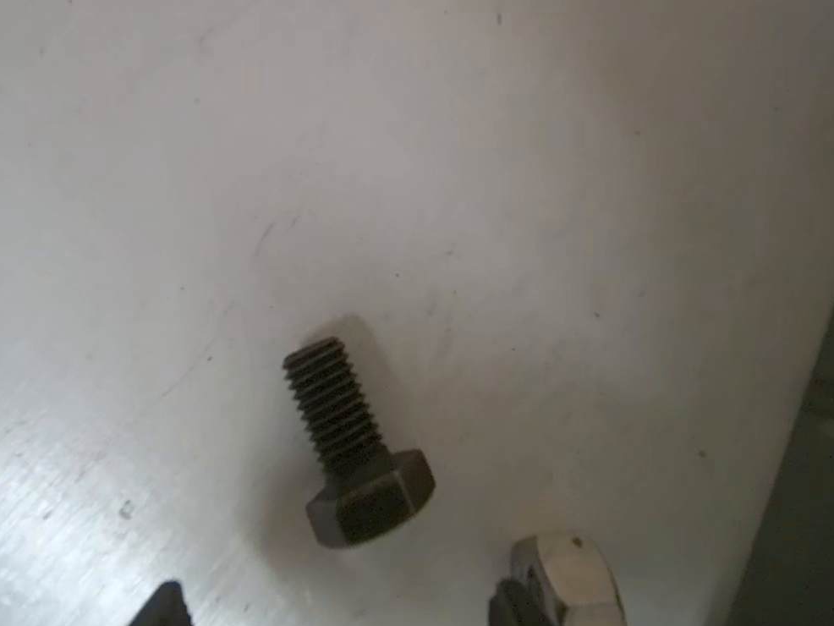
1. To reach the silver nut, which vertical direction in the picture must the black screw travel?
down
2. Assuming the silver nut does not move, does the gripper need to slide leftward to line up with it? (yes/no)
no
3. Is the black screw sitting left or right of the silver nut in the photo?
left
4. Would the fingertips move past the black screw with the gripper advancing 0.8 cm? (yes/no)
no
